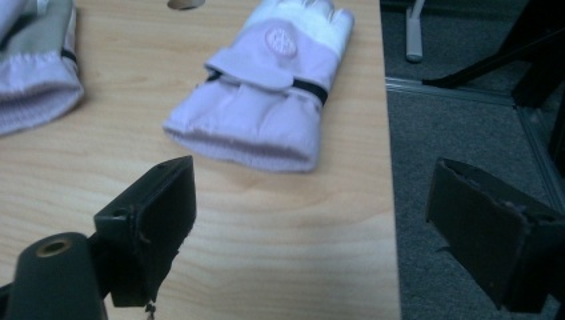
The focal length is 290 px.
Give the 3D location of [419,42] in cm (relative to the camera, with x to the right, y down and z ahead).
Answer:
(66.5, -57.1, 139.8)

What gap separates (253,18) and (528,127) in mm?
1270

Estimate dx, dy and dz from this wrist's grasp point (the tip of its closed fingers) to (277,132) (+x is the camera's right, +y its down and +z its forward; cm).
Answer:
(-1.2, -2.4, 7.4)

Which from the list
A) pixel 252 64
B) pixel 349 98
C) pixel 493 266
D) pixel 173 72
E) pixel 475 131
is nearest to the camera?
pixel 493 266

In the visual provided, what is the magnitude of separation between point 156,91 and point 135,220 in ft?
0.76

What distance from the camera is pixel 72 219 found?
186 millimetres

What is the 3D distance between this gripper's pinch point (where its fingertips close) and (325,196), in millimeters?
86

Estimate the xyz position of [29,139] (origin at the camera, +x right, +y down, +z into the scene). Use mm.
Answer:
(-202, -16, 230)

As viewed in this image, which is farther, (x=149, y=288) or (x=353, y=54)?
(x=353, y=54)

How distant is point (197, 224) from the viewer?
18.2cm

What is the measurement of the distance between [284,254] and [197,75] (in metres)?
0.20

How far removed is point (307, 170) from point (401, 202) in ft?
2.62

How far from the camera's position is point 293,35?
9.92 inches

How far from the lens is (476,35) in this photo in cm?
152.1

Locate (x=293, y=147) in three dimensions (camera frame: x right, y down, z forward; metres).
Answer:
(0.007, -0.008, 0.184)

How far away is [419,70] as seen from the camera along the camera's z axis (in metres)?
1.32

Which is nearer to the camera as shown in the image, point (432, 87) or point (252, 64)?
point (252, 64)

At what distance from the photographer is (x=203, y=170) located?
8.22 inches

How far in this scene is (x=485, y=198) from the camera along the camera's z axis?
0.07 meters

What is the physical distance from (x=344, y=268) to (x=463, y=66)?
152.6 centimetres

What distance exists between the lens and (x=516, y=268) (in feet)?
0.20

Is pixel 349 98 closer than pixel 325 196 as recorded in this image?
No

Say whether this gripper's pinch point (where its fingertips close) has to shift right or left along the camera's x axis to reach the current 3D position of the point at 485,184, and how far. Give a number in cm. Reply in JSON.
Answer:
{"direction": "right", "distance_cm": 4.3}

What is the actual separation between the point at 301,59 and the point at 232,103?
3.14 inches

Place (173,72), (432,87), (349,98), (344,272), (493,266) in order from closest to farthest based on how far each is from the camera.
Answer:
(493,266) < (344,272) < (349,98) < (173,72) < (432,87)

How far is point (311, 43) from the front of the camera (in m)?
0.26

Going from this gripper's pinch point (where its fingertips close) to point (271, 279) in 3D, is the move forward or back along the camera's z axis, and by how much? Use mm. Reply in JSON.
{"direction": "forward", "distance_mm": 49}
